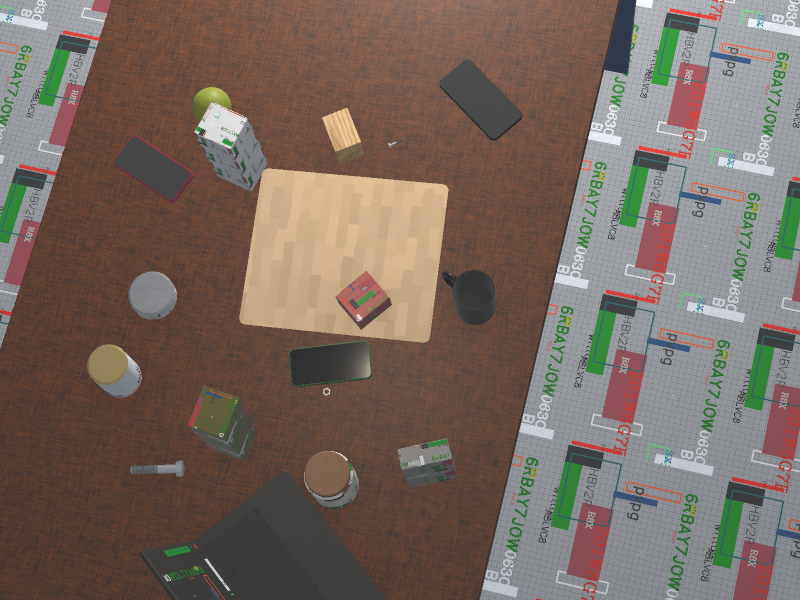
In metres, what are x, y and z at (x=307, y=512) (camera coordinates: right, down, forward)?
(-0.163, 0.375, 2.954)

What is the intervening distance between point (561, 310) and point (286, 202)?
917 millimetres

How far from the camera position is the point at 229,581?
2932mm

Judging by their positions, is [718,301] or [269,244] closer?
[269,244]

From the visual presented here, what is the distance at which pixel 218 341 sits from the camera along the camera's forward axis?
3067mm

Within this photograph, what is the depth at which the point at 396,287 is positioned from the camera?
10.061 feet

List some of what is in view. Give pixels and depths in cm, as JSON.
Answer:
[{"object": "jar", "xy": [331, 479], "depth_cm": 285.7}, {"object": "block", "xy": [343, 136], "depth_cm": 308.8}]

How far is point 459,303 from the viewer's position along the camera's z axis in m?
2.948

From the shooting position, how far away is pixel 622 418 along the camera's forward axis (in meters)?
3.730

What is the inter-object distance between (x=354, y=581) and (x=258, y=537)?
0.188 metres

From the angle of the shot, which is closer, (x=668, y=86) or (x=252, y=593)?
(x=252, y=593)

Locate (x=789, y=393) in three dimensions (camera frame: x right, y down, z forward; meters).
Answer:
(0.865, 0.208, 3.713)

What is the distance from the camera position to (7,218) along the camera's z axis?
398.8 cm

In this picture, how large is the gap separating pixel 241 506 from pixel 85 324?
459 millimetres

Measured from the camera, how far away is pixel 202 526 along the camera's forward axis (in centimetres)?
297.5

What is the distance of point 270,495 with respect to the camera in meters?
2.968

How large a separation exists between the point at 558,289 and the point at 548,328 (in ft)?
0.312

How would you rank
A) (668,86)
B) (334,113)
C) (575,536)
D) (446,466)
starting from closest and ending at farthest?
(446,466), (334,113), (575,536), (668,86)
